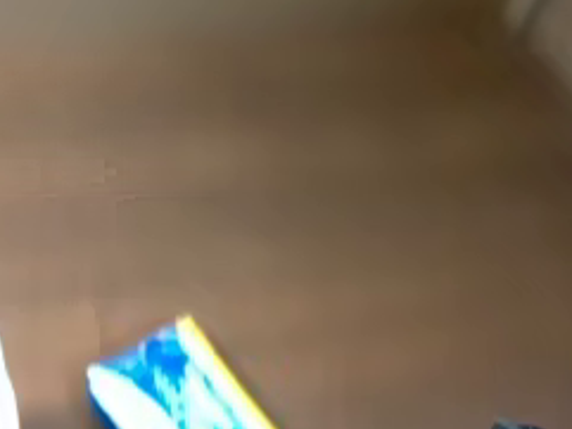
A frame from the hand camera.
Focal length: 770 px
Which has the larger distance to the camera, point <93, 148> or point <333, 53>?
Point <333, 53>

Camera-to-point <210, 114> range? Don't use digits.
Sixty-eight centimetres

Which is closest to the camera between point <160, 392> and point <478, 171>?
Point <160, 392>

Camera-to-point <286, 221> range? Don't use digits.
Sixty-two centimetres

Point <286, 221> to point <160, 392>, how far? Don't use digits.
Nineteen centimetres

